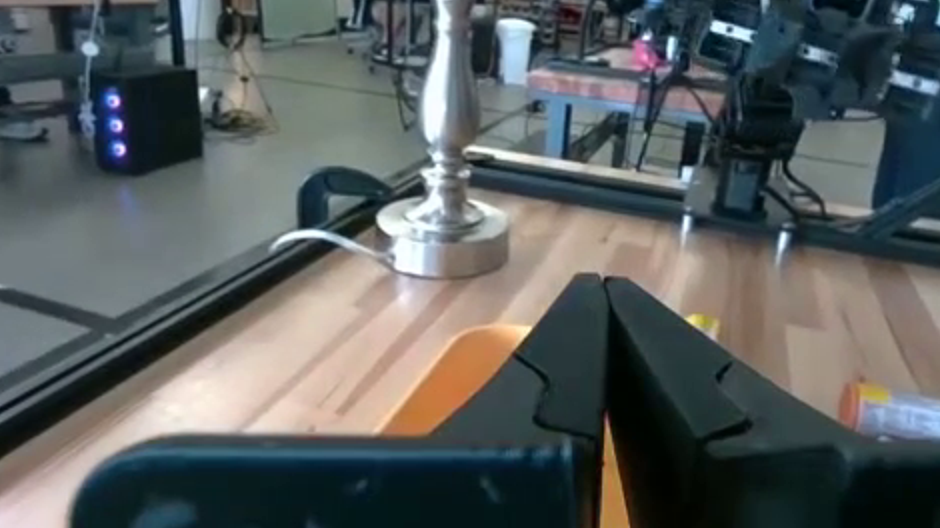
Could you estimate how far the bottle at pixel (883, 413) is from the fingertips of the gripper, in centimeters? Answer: About 35.9 cm straight-line.
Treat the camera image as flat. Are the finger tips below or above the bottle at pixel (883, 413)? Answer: In the camera image, the finger tips are above the bottle at pixel (883, 413).
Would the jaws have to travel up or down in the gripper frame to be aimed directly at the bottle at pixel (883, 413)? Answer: It's down in the gripper's frame.
